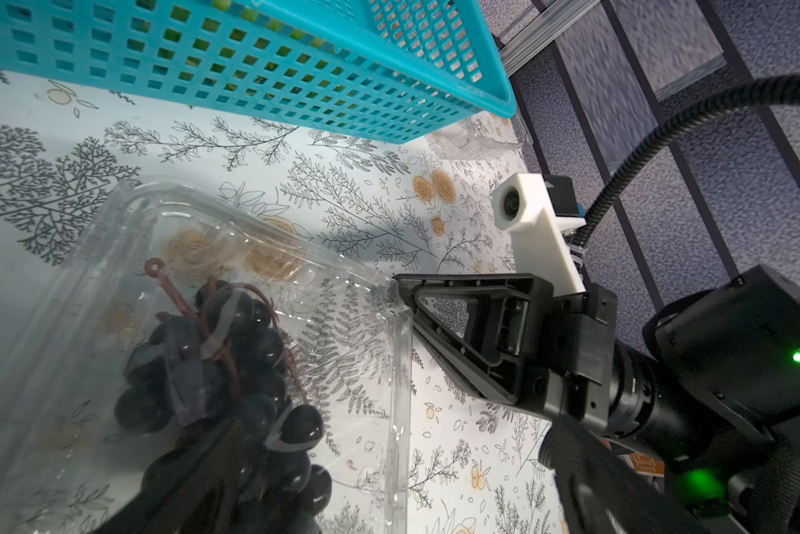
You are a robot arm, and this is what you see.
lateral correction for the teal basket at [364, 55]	left
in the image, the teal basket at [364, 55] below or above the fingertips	above
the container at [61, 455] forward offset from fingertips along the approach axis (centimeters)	1.0
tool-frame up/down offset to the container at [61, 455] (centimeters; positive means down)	2.7
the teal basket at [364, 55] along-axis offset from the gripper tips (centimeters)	10.5
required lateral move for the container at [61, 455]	left
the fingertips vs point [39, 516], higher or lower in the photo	higher
